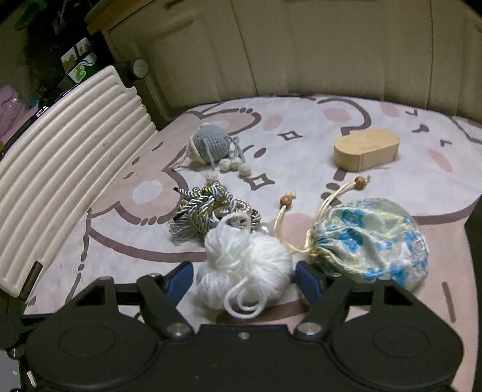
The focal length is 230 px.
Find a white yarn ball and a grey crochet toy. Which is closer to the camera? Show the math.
White yarn ball: at (241, 265), depth ≈ 11.7 cm
Grey crochet toy: at (211, 146), depth ≈ 26.5 cm
Depths: 11.7 < 26.5
Closer to the camera: white yarn ball
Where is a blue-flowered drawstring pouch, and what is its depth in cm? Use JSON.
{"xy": [370, 238], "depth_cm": 13.2}
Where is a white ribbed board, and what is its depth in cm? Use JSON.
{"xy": [69, 169], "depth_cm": 29.9}
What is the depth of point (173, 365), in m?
0.041
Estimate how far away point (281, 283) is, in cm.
12.0
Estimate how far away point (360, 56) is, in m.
0.275
